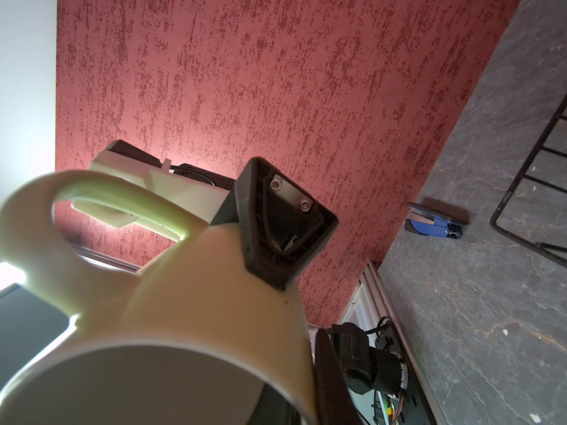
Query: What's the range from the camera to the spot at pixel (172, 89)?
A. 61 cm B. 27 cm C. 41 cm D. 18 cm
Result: A
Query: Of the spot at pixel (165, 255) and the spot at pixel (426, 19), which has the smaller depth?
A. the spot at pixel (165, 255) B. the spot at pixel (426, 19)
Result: A
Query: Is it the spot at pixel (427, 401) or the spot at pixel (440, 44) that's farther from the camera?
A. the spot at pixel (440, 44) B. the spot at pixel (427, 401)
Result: A
